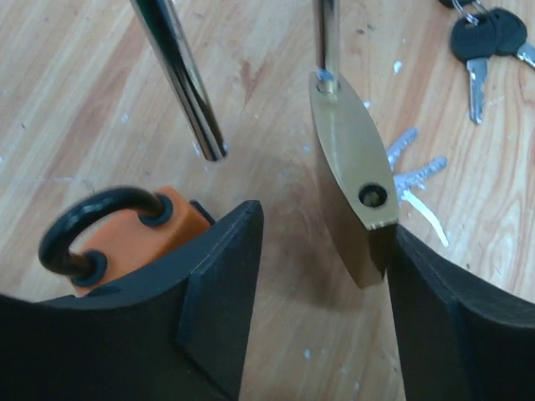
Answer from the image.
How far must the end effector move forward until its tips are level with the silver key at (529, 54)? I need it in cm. 9.2 cm forward.
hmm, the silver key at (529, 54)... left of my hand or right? Going by the photo, right.
